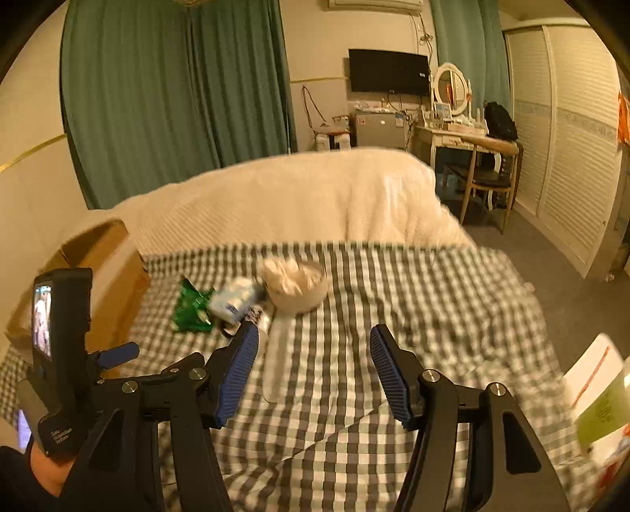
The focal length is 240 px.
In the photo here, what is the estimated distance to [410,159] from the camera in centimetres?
60.3

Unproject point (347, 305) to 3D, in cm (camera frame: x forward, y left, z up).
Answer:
(30.7, -4.1, -5.3)

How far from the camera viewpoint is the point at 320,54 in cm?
152.7

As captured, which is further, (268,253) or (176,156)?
(176,156)

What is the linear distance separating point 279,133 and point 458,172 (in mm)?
1593

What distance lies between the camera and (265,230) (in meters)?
0.436

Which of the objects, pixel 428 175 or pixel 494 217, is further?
pixel 494 217

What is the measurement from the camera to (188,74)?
149.9 centimetres

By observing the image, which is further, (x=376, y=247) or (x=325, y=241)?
(x=325, y=241)

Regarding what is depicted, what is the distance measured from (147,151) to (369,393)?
5.870ft

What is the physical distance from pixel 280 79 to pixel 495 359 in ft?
7.781

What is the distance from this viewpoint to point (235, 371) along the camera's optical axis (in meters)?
0.083

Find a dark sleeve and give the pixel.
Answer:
(16, 485)

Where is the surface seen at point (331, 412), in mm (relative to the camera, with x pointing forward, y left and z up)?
(202, -16, -143)

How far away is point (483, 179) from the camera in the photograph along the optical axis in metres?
1.342

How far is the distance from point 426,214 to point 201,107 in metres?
2.354

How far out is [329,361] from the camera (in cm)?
25.6

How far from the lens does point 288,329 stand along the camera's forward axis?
0.295 metres
